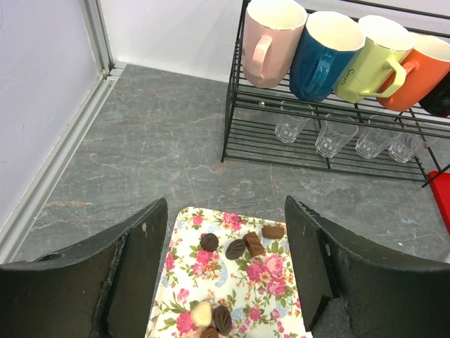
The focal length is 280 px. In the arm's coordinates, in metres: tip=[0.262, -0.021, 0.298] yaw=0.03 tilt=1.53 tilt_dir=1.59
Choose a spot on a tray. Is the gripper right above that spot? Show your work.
Tray: pixel (256, 288)
Spot straight below the gripper: (198, 306)
Error right in the image ≈ 0.085 m
Error up in the image ≈ 0.027 m
Image right, in the arm's axes = (cos(yaw), sin(yaw)) = (cos(0.03), sin(0.03)) = (1.000, 0.030)
Image up, in the arm's axes = (-sin(yaw), cos(yaw)) = (-0.030, 1.000)
Move = error right × image right + error up × image up = 0.085 × (1.000, 0.030) + 0.027 × (-0.030, 1.000) = (0.084, 0.030) m
New position = tip + move = (0.262, -0.021) + (0.084, 0.030) = (0.346, 0.009) m
Distance to move = √(0.084² + 0.030²) = 0.089 m
Lined up (within 0.02 m)? 0.089 ≥ 0.02, so no
